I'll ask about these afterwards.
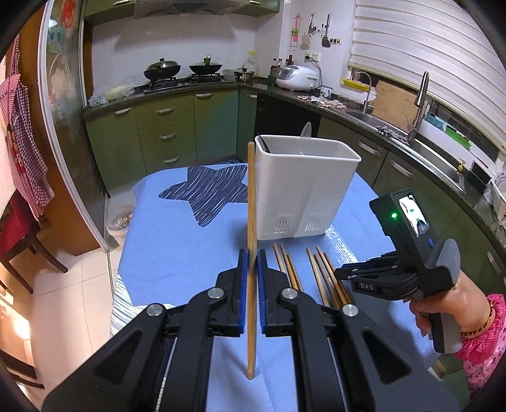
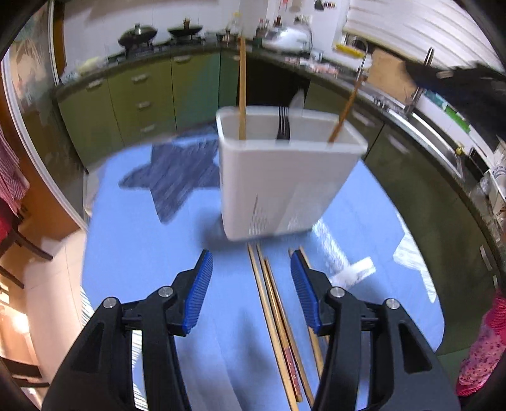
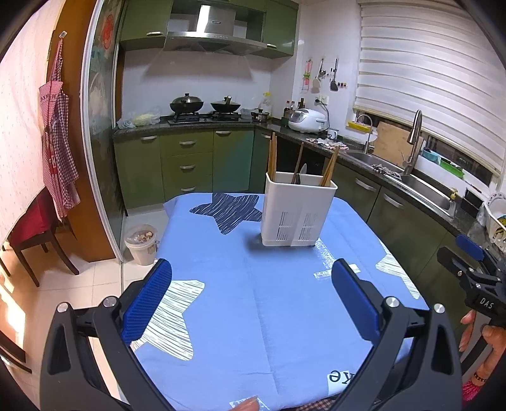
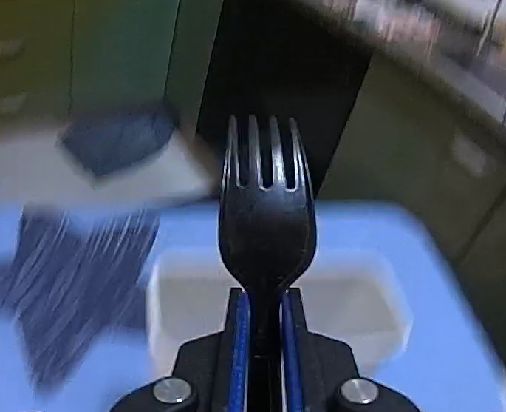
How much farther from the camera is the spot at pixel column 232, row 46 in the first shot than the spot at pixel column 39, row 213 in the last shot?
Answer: 44.2 in
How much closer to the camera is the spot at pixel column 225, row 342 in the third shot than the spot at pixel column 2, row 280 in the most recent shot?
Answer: 5.7 in
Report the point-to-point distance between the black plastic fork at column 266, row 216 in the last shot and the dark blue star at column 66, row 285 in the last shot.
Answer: Roughly 13.6 in
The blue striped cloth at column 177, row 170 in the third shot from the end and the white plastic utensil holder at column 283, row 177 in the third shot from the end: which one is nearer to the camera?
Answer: The white plastic utensil holder
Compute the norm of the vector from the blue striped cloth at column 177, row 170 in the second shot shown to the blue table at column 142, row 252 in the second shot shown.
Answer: Roughly 6.6 in
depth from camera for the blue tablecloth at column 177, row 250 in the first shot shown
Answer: Roughly 11.7 in
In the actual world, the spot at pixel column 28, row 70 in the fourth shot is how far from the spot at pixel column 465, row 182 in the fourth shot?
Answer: Roughly 56.0 in
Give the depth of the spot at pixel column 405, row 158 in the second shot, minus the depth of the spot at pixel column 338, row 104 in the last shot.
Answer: -20.0 in
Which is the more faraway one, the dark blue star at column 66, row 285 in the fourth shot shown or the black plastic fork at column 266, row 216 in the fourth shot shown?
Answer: The dark blue star
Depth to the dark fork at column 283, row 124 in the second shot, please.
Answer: Roughly 7.4 in
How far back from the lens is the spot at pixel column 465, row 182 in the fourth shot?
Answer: Roughly 32.6 in
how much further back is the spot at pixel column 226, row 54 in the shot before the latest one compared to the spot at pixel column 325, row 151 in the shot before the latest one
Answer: Roughly 23.8 in
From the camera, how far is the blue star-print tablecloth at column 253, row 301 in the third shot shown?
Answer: Roughly 12.5 in
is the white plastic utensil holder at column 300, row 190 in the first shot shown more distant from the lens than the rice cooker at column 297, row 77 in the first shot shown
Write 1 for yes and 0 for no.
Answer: 0
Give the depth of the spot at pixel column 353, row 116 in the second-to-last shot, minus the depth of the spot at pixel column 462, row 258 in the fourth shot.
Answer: 23.0 in
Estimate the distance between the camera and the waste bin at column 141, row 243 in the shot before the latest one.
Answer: Roughly 44.1 in
